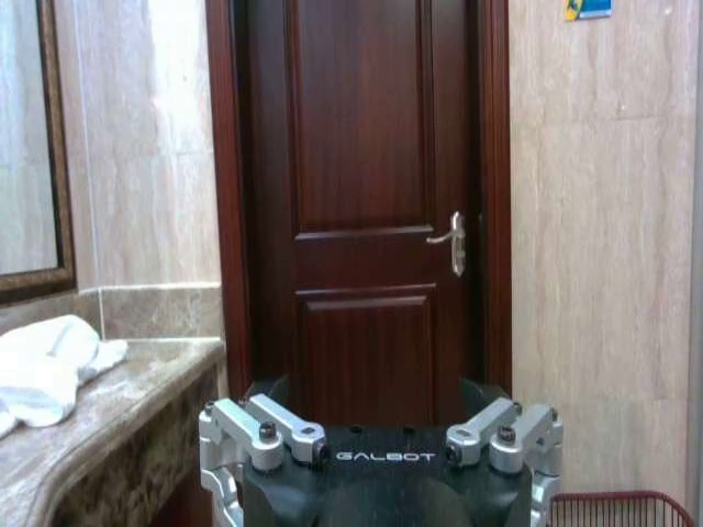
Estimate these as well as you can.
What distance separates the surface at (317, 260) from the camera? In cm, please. 113.8 cm
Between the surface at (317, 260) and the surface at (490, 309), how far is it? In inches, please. 20.7 in
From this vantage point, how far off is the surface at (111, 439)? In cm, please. 59.3 cm
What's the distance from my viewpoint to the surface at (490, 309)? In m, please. 1.014 m
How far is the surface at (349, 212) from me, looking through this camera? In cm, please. 112.6 cm
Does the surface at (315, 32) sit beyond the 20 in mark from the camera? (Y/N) Y
